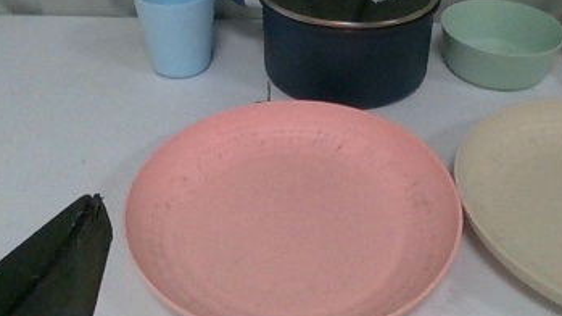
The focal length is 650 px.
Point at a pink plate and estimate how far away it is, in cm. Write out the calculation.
Pixel: (290, 224)
Endpoints: (126, 224), (461, 224)
Apparent size = 461 - 126 = 335 px
Real size ≈ 22.0 cm
Distance = focal length × real size / apparent size = 650 × 22.0 / 335 = 42.7 cm
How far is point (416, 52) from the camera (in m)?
0.575
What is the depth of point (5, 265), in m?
0.081
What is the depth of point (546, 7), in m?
0.711
